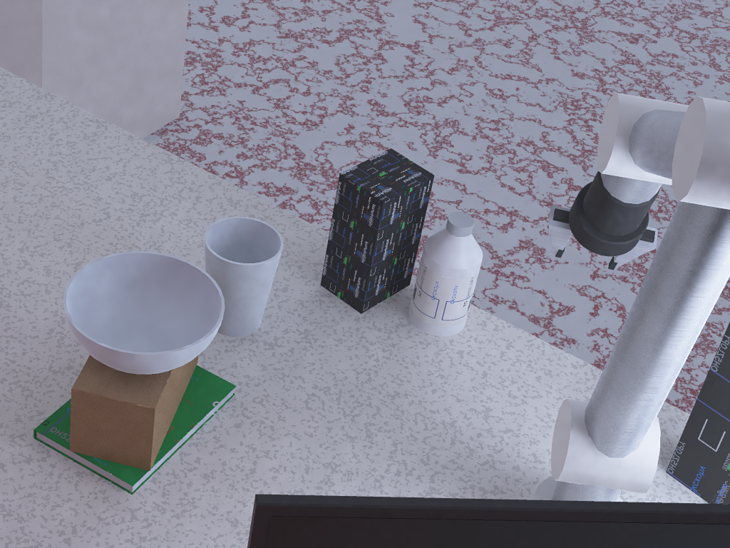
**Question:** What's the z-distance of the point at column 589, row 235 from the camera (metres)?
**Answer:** ~1.40 m

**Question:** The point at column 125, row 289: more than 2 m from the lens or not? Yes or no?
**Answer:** no

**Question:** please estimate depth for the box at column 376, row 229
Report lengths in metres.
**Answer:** ~1.50 m

